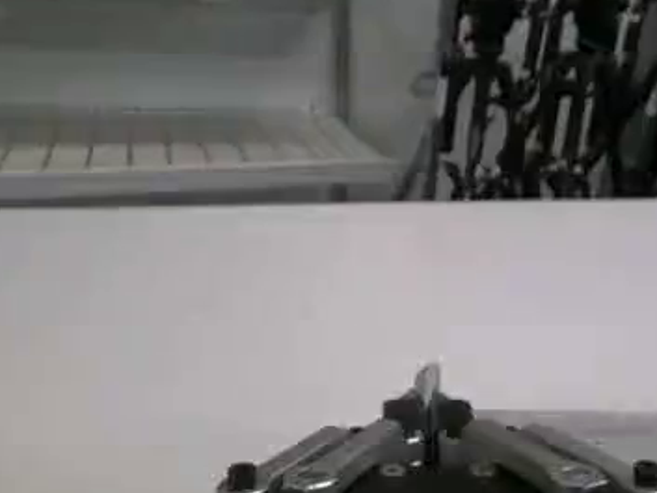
The distance between the camera and the point at column 522, row 58 comes out to 46.1 in.
The point at column 47, row 131 sits 43.2 in from the camera.
The distance between the camera and the point at column 443, row 54 comes out to 35.2 in.
From where the picture was taken, the point at column 328, row 283 is about 19.4 in away.
Checking the point at column 181, row 421 against the point at column 43, row 73, the farther from the camera turns out to be the point at column 43, row 73.
Measured point to point, the point at column 47, row 131 and the point at column 181, row 421 are 35.6 in apart.
